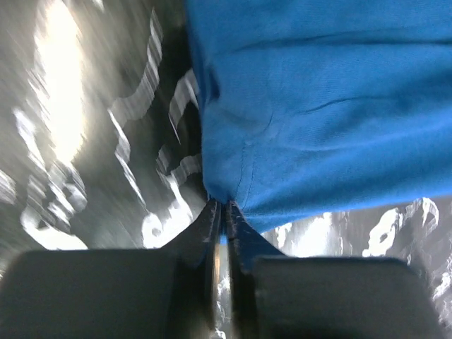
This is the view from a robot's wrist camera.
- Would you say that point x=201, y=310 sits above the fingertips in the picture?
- No.
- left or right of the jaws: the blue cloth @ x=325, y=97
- Right.
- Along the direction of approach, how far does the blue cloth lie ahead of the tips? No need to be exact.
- ~0.03 m.
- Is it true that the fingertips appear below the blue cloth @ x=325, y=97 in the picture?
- Yes.
